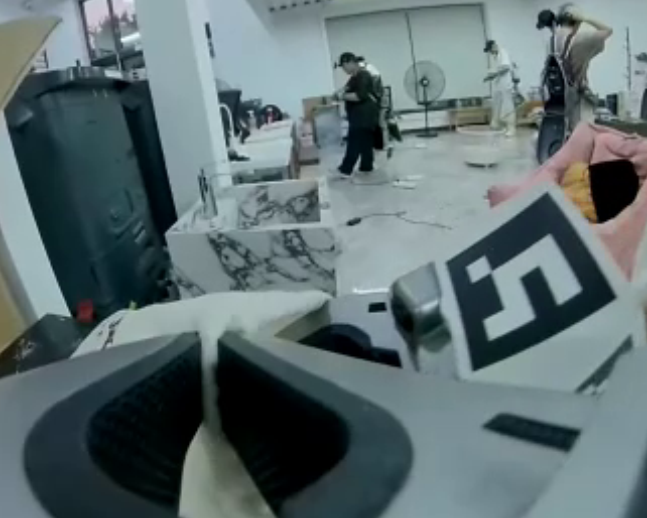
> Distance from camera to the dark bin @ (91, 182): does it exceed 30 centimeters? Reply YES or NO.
YES
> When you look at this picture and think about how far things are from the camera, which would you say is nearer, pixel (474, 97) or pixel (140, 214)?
pixel (140, 214)
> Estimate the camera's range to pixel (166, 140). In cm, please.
108.3
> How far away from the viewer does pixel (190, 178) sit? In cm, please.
117.9
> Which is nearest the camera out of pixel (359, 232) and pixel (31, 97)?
pixel (31, 97)
